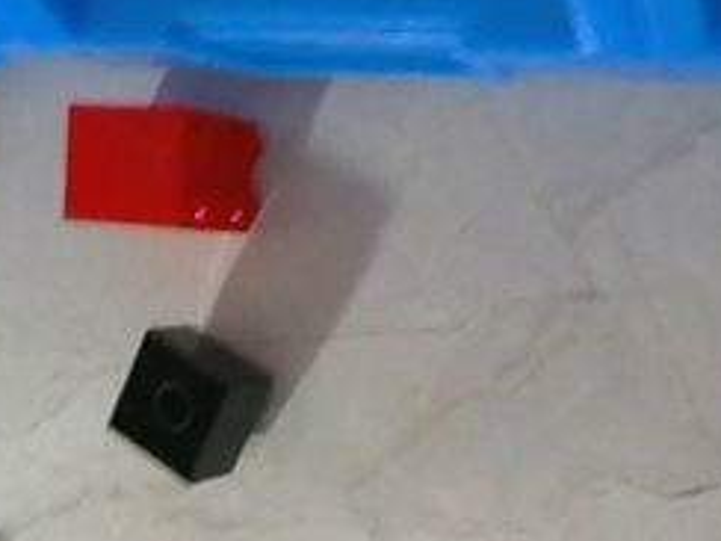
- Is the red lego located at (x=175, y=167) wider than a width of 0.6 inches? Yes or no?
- yes
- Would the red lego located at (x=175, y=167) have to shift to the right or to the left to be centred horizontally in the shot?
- right
